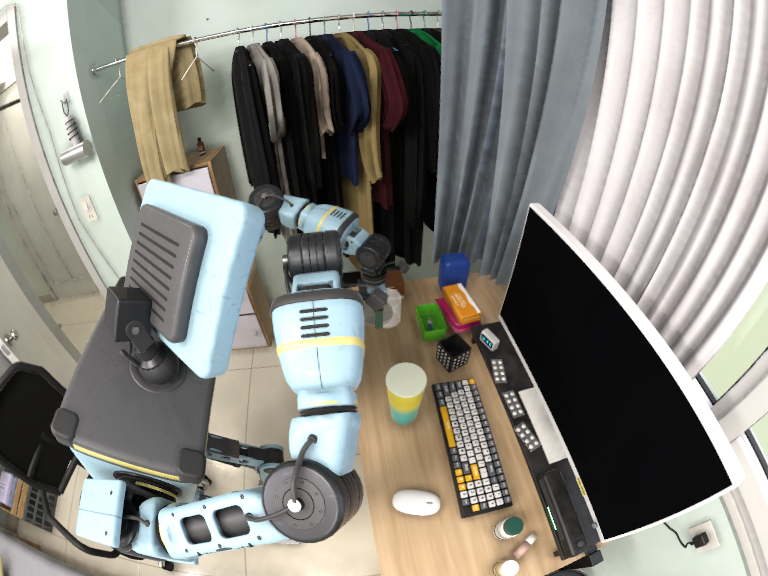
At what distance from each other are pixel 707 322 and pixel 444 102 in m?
0.884

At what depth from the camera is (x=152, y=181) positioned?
44.0 centimetres

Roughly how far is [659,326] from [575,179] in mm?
437

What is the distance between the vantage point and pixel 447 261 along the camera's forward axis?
3.609 feet

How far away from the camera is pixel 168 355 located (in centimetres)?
42.5

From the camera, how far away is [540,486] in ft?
1.972

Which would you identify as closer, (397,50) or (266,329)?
(397,50)

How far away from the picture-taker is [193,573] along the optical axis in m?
0.898

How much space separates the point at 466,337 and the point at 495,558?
0.676m

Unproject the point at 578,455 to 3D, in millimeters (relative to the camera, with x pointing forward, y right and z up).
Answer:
(561, 423, -364)

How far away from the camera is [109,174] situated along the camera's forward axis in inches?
37.23

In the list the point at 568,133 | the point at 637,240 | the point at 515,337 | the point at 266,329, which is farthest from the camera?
the point at 266,329

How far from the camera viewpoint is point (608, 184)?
621 millimetres

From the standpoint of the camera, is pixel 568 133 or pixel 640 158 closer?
pixel 640 158

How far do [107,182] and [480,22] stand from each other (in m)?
1.433

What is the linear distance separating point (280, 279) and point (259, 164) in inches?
39.39

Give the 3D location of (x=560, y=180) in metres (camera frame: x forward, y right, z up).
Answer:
(0.739, 0.461, 0.281)

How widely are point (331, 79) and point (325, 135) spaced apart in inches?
8.74

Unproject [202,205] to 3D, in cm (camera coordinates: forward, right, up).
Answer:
(36.4, -23.1, 10.5)

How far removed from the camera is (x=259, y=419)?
5.135 feet

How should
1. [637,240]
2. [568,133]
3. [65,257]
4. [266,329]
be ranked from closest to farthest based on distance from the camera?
1. [637,240]
2. [568,133]
3. [266,329]
4. [65,257]

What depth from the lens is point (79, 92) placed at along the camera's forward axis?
67.1cm
